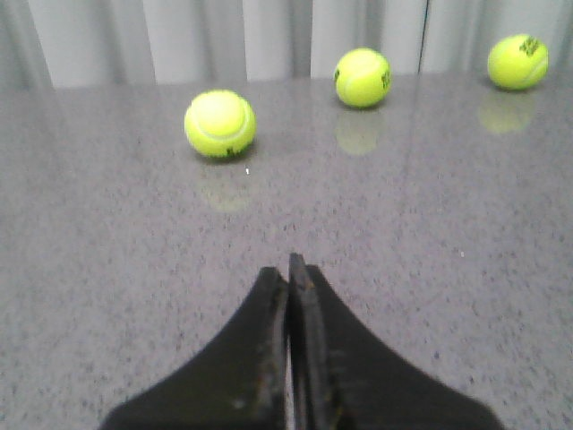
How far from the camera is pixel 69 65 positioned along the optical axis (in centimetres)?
64.9

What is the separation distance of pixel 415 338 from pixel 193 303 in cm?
13.4

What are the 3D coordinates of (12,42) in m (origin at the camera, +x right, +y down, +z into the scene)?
(-0.406, -0.225, 0.653)

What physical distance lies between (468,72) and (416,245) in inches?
16.59

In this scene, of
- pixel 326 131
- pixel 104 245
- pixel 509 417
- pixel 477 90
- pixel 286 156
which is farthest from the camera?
pixel 477 90

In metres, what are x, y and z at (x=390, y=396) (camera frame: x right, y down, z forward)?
(0.014, 0.028, 0.062)

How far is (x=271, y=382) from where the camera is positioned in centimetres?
6.7

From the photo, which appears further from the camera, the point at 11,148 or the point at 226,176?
the point at 11,148

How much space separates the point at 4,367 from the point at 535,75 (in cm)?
58.8

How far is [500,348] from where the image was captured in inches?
9.25

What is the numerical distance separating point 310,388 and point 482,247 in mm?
257

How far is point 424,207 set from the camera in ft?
1.14

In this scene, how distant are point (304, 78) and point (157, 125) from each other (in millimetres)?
239

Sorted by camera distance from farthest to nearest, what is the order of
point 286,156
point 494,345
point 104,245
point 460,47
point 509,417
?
point 460,47, point 286,156, point 104,245, point 494,345, point 509,417

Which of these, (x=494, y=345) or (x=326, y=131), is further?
(x=326, y=131)

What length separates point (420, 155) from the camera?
0.42 meters

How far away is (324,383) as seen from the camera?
7.1cm

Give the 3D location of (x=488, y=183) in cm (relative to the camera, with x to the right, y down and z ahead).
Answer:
(16.9, -1.0, 37.2)

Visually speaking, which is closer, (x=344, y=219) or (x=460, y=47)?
(x=344, y=219)

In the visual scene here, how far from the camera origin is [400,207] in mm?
349

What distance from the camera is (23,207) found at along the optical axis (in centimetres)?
38.4

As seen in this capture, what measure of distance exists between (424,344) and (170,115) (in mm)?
422

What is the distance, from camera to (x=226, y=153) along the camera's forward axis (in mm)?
425
